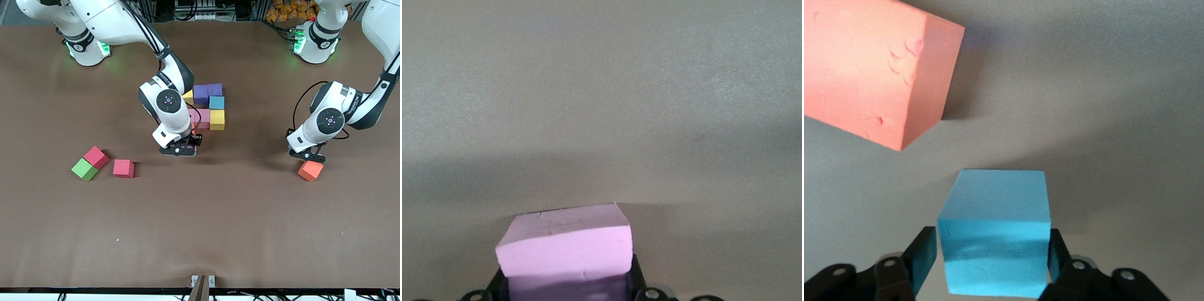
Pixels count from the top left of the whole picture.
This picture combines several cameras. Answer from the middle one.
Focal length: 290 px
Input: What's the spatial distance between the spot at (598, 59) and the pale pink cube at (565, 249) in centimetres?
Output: approx. 11.5 cm
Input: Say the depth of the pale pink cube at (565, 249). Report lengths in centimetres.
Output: approx. 12.5 cm
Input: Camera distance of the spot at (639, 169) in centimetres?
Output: approx. 18.6 cm
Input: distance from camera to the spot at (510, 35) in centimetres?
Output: approx. 18.0 cm
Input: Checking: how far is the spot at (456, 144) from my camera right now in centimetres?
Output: approx. 18.7 cm
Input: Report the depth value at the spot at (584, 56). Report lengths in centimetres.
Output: approx. 18.1 cm
